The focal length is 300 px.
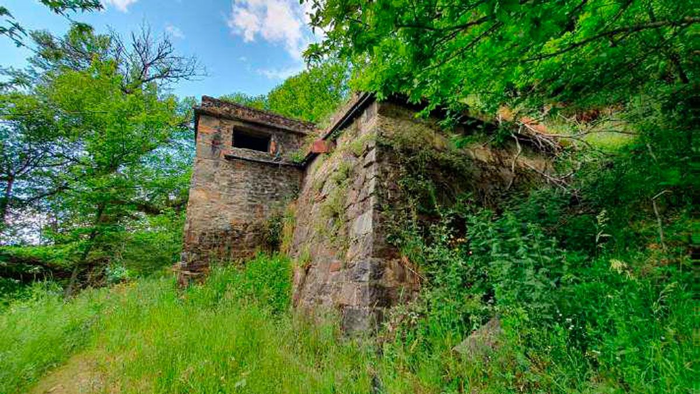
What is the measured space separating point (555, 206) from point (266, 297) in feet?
14.9

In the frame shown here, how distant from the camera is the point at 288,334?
11.8 feet

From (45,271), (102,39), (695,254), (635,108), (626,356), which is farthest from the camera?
(102,39)

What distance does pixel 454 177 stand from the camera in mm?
4352

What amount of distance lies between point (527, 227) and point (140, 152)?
10.4m

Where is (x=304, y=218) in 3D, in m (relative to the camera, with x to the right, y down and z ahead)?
(-0.96, 0.45, 6.35)

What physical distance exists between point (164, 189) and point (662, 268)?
1128 centimetres

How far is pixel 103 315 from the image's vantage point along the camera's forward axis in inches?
189

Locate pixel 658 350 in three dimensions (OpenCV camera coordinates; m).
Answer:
(1.56, 0.78, 1.51)

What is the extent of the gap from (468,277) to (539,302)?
95cm

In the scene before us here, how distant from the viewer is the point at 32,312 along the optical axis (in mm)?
4586

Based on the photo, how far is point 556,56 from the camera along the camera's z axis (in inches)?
114

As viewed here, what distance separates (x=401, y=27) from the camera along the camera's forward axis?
6.70 feet

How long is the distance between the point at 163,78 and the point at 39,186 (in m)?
7.57

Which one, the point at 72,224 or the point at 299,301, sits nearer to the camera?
the point at 299,301

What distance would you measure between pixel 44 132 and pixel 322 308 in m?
11.4

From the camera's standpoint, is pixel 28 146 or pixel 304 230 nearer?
pixel 304 230

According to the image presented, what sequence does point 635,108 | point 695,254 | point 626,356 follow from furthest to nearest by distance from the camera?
point 635,108
point 695,254
point 626,356

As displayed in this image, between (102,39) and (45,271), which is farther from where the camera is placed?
(102,39)

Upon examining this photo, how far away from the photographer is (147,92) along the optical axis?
13.8 meters

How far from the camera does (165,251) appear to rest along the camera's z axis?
975cm

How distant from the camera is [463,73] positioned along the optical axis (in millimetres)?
2840

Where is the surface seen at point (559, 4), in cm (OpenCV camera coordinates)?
(127, -116, 180)
